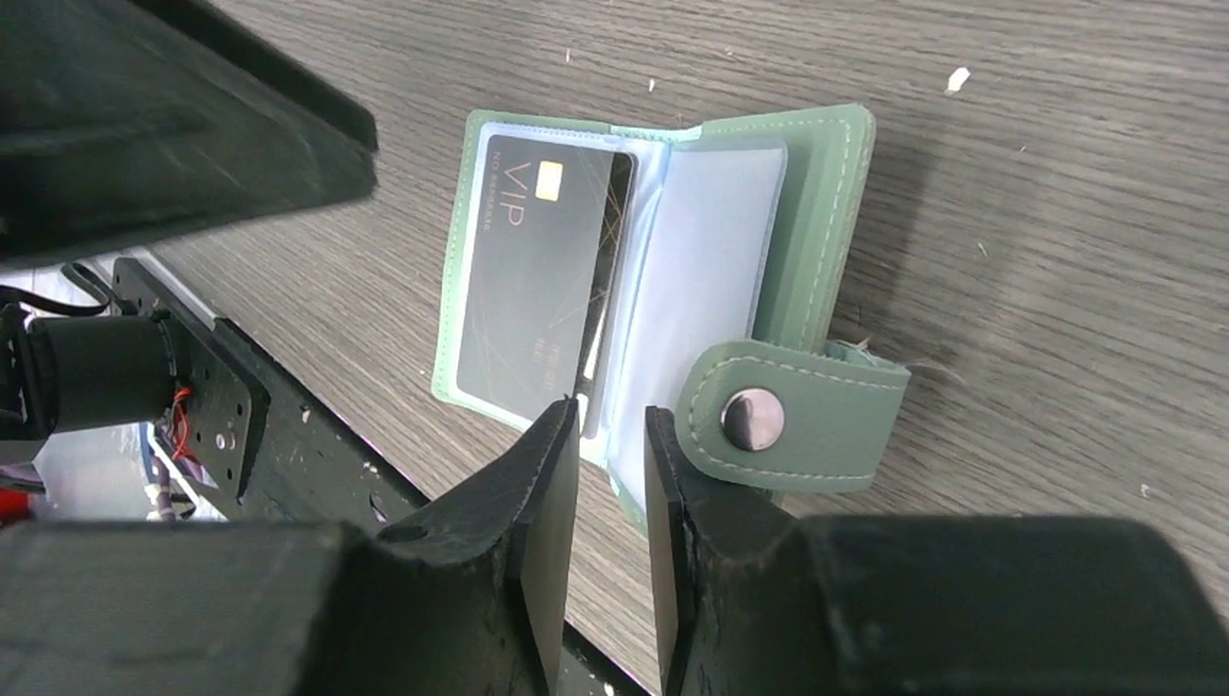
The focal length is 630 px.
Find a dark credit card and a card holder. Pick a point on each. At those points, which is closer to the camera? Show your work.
Dark credit card: pixel (544, 196), depth ≈ 18.9 cm
Card holder: pixel (744, 192), depth ≈ 12.5 cm
Comparison: 12.5 < 18.9
Answer: card holder
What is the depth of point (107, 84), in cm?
12.6
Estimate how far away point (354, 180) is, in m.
0.152
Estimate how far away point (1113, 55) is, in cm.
12.1
